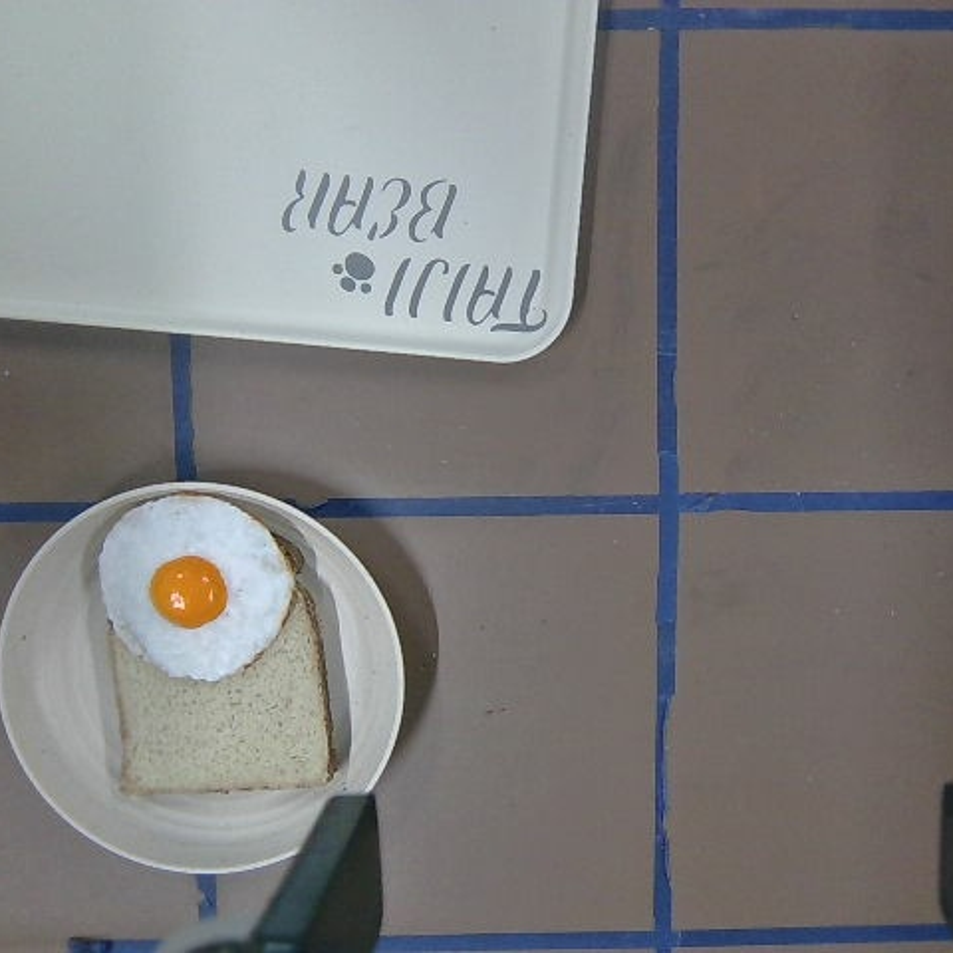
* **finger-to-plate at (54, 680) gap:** 0.423 m.
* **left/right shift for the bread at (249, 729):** 0.183 m left.
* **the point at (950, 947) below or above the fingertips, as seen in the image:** Below.
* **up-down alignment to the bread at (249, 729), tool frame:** 0.097 m down.
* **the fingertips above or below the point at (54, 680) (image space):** Below.
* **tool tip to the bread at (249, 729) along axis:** 0.296 m.
